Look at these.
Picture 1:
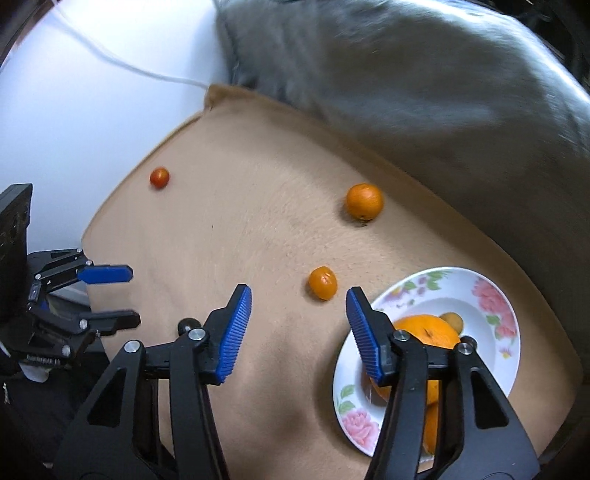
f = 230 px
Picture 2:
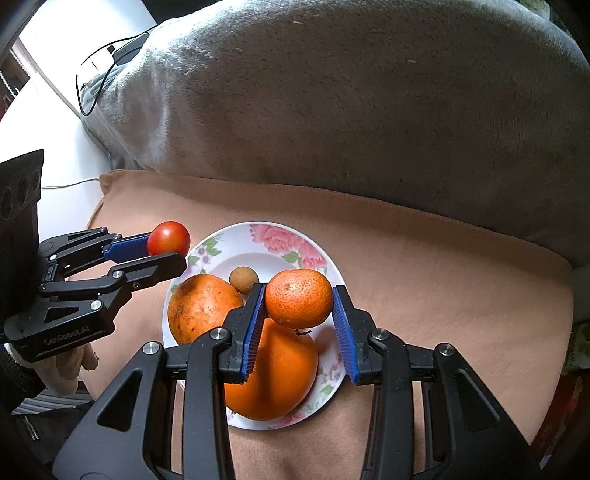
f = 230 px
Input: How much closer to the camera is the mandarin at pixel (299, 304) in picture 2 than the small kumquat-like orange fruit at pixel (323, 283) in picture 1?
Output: 8.5 centimeters
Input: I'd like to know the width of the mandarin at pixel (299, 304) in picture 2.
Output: 3.3 centimeters
